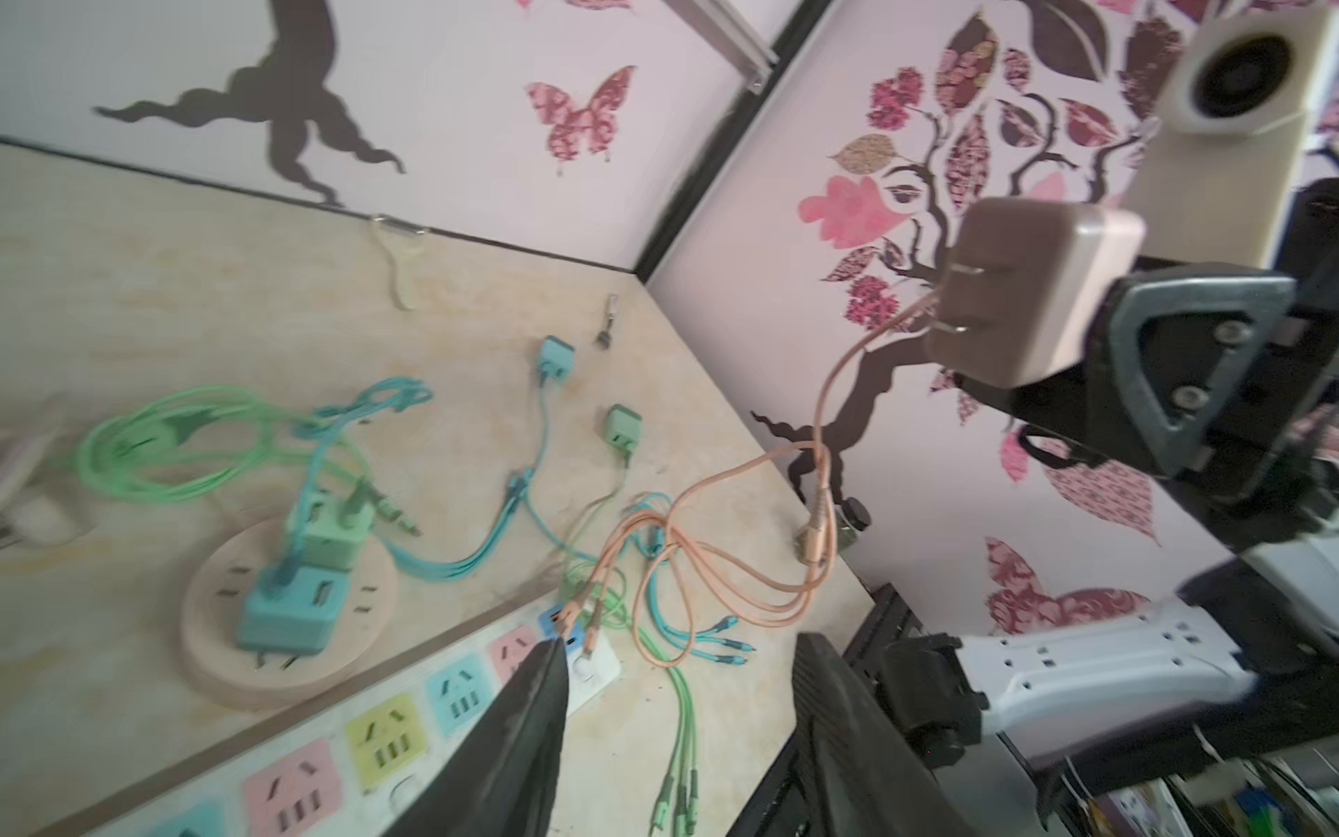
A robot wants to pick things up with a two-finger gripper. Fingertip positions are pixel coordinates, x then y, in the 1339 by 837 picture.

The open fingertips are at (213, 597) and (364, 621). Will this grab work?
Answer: Yes

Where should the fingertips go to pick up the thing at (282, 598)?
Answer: [[233, 587], [359, 606]]

